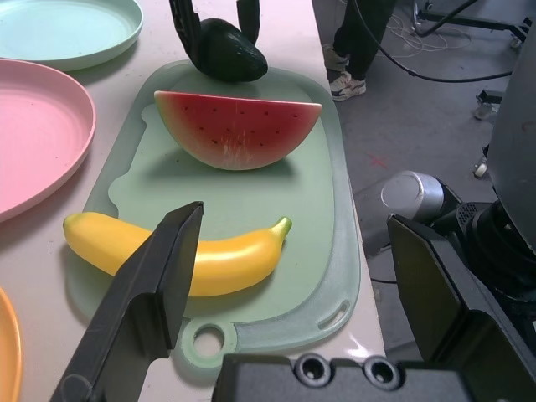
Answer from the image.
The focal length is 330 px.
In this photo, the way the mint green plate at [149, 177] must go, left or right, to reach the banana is right.
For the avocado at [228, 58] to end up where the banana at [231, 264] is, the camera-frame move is 19 mm right, 193 mm down and 143 mm back.
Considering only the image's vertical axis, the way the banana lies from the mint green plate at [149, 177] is down.
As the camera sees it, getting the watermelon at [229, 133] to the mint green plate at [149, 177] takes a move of 70 mm left, 35 mm down and 15 mm forward.
